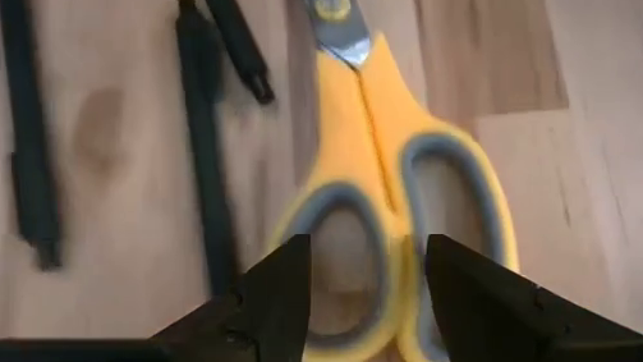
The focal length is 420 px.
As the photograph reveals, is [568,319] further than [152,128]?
No

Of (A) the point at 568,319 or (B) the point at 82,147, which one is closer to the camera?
(A) the point at 568,319

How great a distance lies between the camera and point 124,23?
0.479 ft

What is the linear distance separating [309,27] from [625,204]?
0.110 metres

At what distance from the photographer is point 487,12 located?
134 millimetres

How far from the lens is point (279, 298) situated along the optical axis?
0.232 feet

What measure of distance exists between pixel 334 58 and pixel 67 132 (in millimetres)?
91

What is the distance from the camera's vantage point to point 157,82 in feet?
0.457

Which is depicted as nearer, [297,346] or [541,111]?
[297,346]

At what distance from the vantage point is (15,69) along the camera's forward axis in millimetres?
140

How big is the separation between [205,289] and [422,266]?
0.062m

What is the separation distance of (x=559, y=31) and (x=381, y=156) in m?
0.075

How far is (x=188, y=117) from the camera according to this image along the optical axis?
0.434ft

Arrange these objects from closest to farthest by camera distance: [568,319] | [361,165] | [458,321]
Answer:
1. [568,319]
2. [458,321]
3. [361,165]

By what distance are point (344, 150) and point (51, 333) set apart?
10.0 cm

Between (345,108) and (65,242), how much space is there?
9.5 cm

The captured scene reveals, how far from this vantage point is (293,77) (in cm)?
13.5

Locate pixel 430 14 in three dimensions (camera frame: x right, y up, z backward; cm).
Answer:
(3.6, 5.5, -13.6)

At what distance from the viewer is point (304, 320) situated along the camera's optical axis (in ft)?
0.304

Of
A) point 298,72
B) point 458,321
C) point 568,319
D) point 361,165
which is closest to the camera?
point 568,319

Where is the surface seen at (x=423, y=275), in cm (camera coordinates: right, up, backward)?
(2.7, -2.5, -10.8)

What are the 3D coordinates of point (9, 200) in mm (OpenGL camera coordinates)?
(-99, -6, -134)

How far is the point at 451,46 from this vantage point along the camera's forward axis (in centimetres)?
13.2
